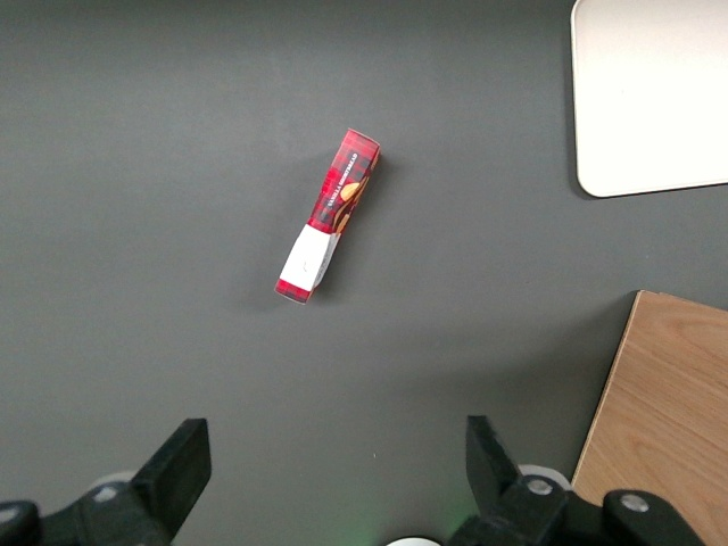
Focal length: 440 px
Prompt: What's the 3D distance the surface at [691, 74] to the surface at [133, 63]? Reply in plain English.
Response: Looks like 0.739 m.

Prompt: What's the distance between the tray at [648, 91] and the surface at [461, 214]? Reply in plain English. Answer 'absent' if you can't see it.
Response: About 0.293 m.

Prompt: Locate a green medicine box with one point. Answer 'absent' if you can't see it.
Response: absent

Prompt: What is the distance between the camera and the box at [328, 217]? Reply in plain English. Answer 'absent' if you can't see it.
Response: Roughly 0.510 m from the viewpoint.

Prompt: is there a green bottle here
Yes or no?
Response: No.

